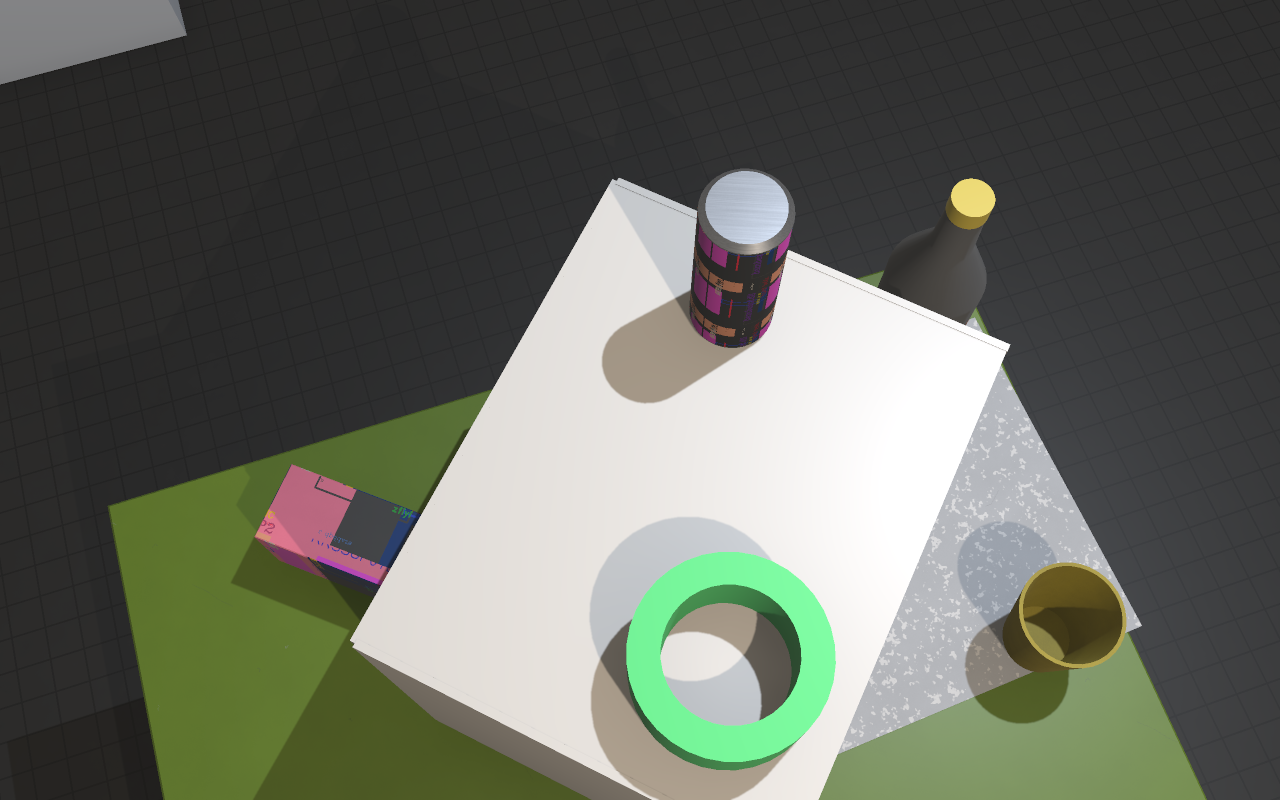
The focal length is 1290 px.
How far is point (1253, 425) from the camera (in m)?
1.787
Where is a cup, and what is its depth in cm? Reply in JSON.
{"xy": [1065, 620], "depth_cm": 106.7}
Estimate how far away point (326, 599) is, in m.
1.083
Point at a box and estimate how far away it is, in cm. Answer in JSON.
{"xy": [335, 530], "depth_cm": 102.4}
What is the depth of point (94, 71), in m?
1.996
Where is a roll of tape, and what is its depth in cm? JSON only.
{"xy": [757, 595], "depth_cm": 71.7}
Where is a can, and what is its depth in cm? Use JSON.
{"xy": [739, 256], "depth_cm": 69.2}
